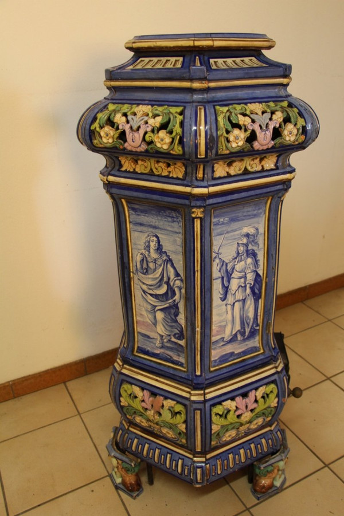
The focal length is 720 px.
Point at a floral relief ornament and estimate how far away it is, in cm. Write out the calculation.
Pixel: (139, 128)
Edges: (90, 127), (181, 129)
Size in the image = sqrt((181 - 90)**2 + (129 - 127)**2) = 91 px
Physical size ~ 18.7 cm
Depth = focal length * physical size / size in the image = 720 * 18.7 / 91 = 148.0 cm
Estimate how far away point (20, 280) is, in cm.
215.9
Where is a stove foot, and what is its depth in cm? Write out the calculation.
Pixel: (270, 473)
Edges: (257, 499), (284, 433)
Size in the image = sqrt((284 - 257)**2 + (499 - 433)**2) = 71 px
Physical size ~ 18.6 cm
Depth = focal length * physical size / size in the image = 720 * 18.6 / 71 = 188.6 cm
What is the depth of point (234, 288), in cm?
167.2
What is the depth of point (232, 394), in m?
1.722
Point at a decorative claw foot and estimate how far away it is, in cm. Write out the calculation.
Pixel: (124, 470)
Edges: (113, 429), (136, 497)
Size in the image = sqrt((136 - 113)**2 + (497 - 429)**2) = 72 px
Physical size ~ 18.9 cm
Depth = focal length * physical size / size in the image = 720 * 18.9 / 72 = 189.0 cm
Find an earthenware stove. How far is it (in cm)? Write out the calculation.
Pixel: (198, 253)
Edges: (198, 37), (198, 484)
Size in the image = 484 - 37 = 447 px
Physical size ~ 100.9 cm
Depth = focal length * physical size / size in the image = 720 * 100.9 / 447 = 162.5 cm
